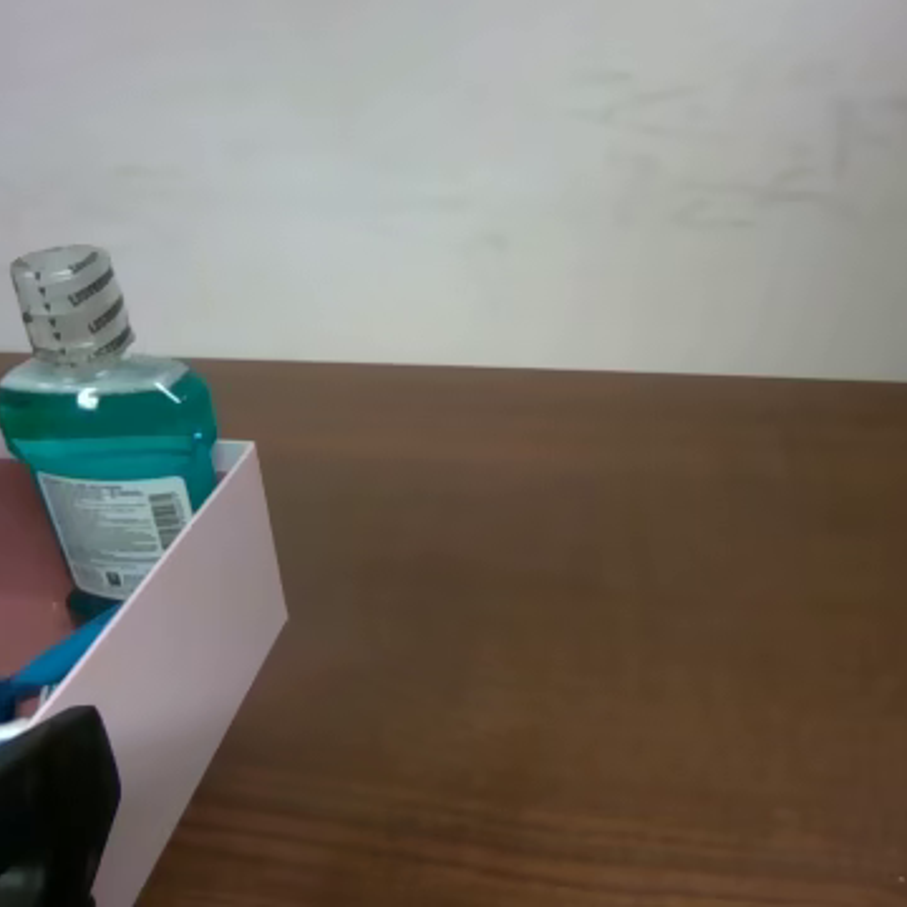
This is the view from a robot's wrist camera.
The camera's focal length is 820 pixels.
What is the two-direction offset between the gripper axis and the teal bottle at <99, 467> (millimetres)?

146 left; 54 down

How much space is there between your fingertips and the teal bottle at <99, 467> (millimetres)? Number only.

244

